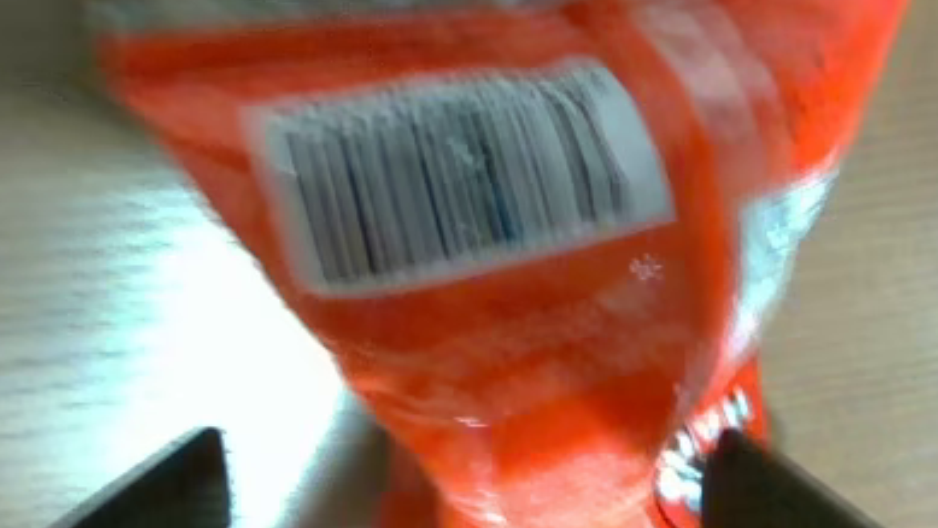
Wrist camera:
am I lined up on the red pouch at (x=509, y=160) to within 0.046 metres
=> yes
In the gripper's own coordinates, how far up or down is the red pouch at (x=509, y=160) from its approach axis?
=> up: 0.034 metres
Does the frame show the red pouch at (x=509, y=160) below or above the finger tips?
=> above
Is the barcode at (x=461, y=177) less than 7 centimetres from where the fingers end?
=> yes
